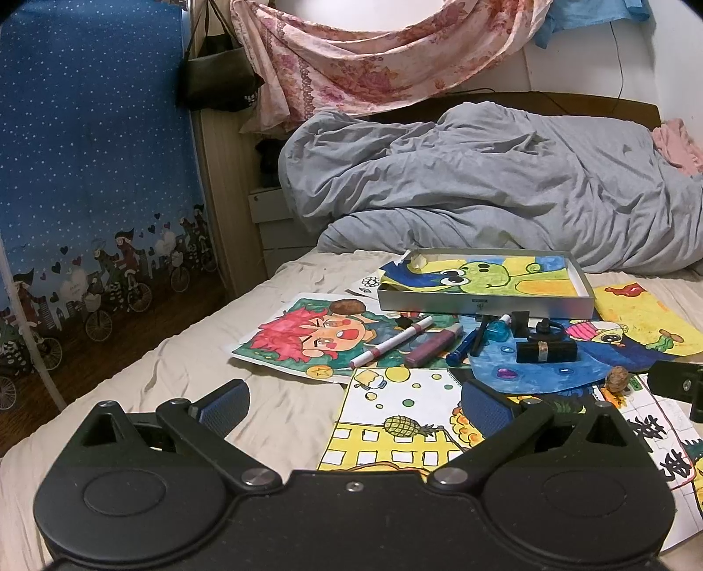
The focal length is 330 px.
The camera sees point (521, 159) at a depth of 67 centimeters.
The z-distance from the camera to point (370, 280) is 66 centimeters.
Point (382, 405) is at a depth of 32 centimeters.
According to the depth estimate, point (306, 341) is 47 centimeters from the camera.
